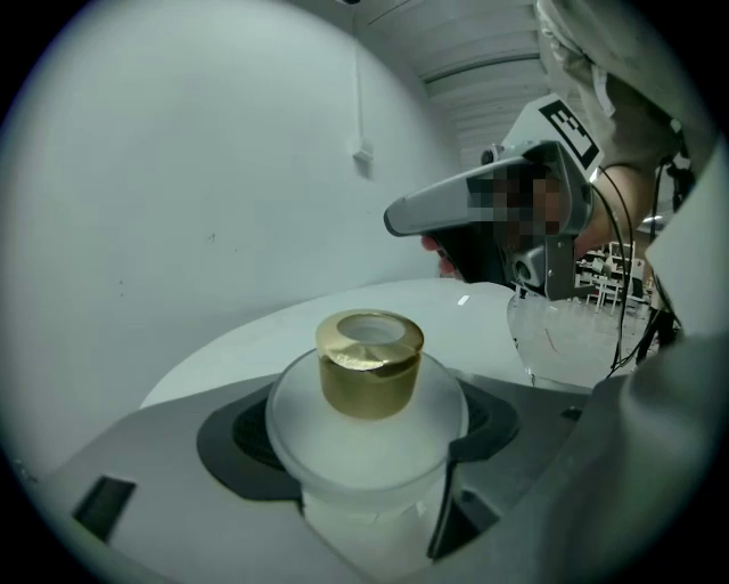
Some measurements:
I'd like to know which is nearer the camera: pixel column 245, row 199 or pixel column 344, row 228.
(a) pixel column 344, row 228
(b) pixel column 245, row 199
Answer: (b)
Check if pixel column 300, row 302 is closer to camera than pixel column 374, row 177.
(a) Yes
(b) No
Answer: (a)
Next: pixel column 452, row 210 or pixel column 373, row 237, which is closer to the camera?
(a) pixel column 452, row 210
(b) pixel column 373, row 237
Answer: (a)
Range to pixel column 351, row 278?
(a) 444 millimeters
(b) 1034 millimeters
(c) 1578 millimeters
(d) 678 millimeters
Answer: (d)
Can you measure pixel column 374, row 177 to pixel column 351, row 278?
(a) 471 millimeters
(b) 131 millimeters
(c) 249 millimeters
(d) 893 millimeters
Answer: (a)
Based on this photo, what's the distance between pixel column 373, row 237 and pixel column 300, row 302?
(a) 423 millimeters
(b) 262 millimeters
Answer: (a)
